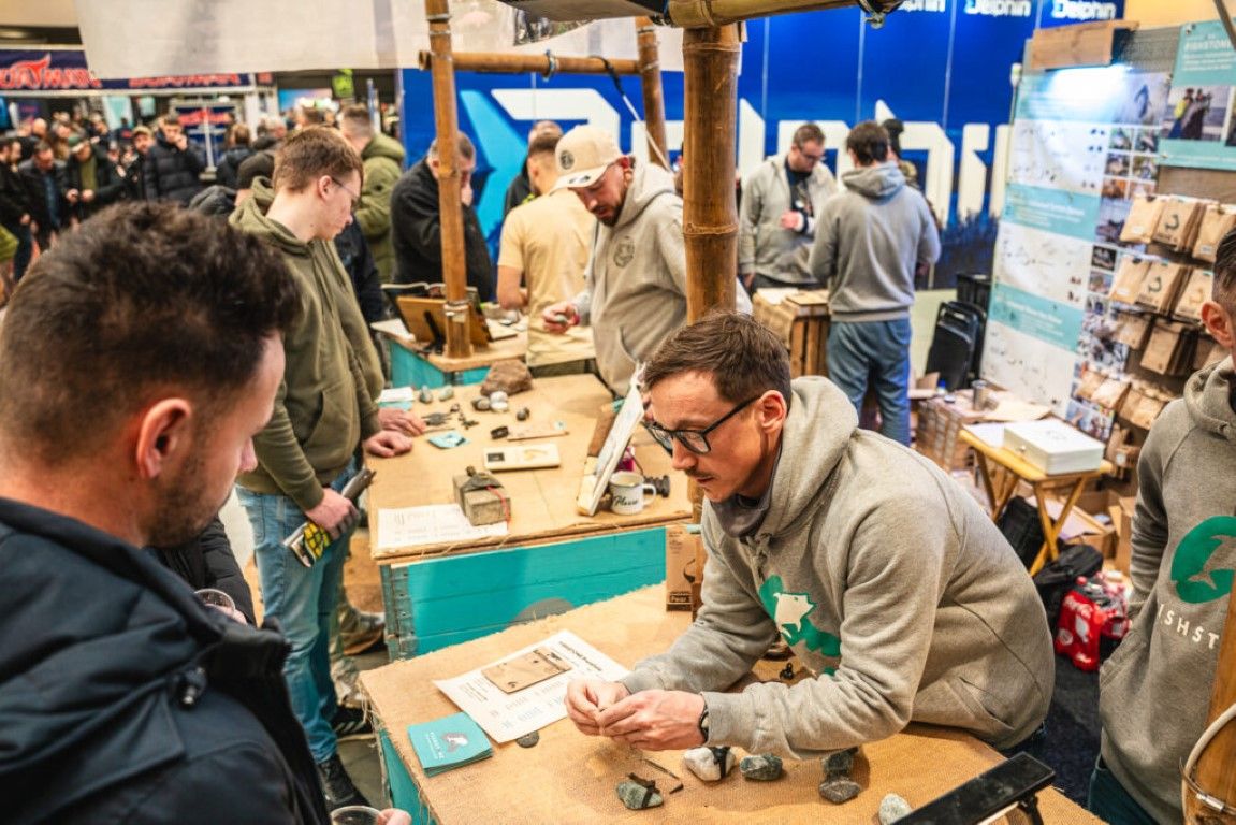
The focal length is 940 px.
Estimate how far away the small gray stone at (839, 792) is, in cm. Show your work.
Endpoints: (818, 790), (861, 790)
Actual span ≈ 7.6 cm
Apparent span = 861 - 818 = 43 px
Distance = focal length · actual span / apparent span = 940 · 7.6 / 43 = 166.1 cm
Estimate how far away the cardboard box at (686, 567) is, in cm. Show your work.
Endpoints: (685, 523), (684, 611)
Actual span ≈ 21.4 cm
Apparent span = √((685 - 684)² + (611 - 523)²) = 88 px
Distance = focal length · actual span / apparent span = 940 · 21.4 / 88 = 228.6 cm
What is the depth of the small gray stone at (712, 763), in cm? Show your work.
Endpoints: (683, 764), (735, 764)
Actual span ≈ 9.7 cm
Apparent span = 735 - 683 = 52 px
Distance = focal length · actual span / apparent span = 940 · 9.7 / 52 = 175.3 cm
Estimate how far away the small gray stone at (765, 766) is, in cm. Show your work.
Endpoints: (739, 768), (784, 768)
Actual span ≈ 8.3 cm
Apparent span = 784 - 739 = 45 px
Distance = focal length · actual span / apparent span = 940 · 8.3 / 45 = 173.4 cm
